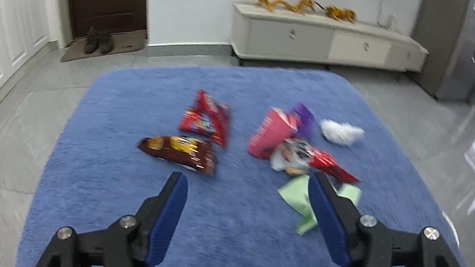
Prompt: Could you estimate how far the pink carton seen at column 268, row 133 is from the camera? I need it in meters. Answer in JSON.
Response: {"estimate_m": 0.292}

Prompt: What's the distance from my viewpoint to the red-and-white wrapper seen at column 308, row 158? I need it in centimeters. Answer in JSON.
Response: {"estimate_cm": 27.0}

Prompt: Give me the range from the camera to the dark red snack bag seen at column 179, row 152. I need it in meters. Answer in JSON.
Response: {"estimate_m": 0.268}

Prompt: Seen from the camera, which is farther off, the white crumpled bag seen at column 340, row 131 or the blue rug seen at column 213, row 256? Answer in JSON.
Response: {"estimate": "white crumpled bag"}

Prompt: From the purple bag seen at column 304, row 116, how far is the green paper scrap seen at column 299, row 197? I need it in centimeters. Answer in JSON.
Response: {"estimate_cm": 10.3}

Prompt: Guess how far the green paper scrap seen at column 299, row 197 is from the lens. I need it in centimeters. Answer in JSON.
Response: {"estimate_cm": 25.9}

